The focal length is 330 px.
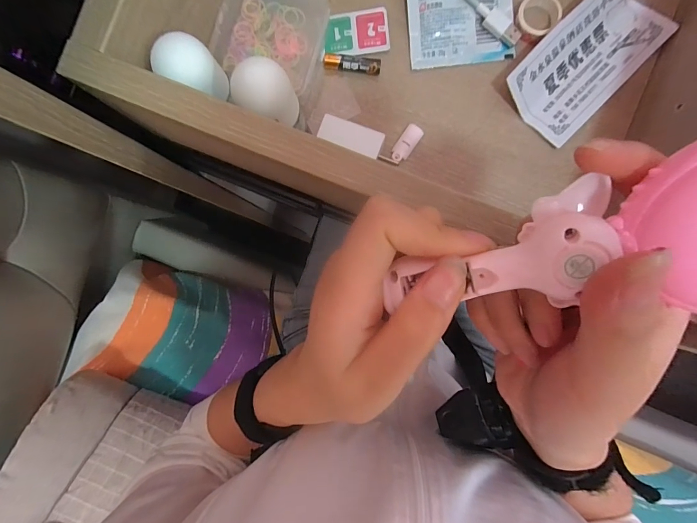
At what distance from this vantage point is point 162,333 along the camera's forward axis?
48.0 centimetres

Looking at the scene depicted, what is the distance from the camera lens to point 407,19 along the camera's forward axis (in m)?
0.25

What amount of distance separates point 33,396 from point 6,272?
0.566ft

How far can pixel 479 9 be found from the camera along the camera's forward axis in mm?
239

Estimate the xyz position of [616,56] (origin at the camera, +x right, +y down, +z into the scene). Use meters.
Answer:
(0.200, -0.152, 0.243)

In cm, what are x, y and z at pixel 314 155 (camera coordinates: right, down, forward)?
(-1.7, -5.3, 16.4)

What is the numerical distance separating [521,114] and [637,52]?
96 millimetres

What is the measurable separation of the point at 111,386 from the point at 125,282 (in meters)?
0.16

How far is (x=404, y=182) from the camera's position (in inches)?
6.39

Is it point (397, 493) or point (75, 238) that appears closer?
point (397, 493)

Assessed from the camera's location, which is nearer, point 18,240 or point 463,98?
point 463,98

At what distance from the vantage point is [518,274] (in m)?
0.10

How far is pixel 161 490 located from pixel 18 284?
1.091 ft

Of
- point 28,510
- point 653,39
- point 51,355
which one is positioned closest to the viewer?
point 653,39

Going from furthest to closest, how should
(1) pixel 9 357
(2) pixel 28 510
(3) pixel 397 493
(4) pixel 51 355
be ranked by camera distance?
1. (4) pixel 51 355
2. (1) pixel 9 357
3. (2) pixel 28 510
4. (3) pixel 397 493

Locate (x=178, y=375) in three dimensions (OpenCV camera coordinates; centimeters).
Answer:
(-24.2, 16.2, 46.6)

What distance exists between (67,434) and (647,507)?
736 millimetres

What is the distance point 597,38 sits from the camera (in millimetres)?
244

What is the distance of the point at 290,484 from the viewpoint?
0.566ft

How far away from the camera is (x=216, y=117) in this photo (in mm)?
165

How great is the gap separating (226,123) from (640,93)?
11.68 inches

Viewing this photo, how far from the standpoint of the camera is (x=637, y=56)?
242 mm

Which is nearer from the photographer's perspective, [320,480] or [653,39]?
[320,480]
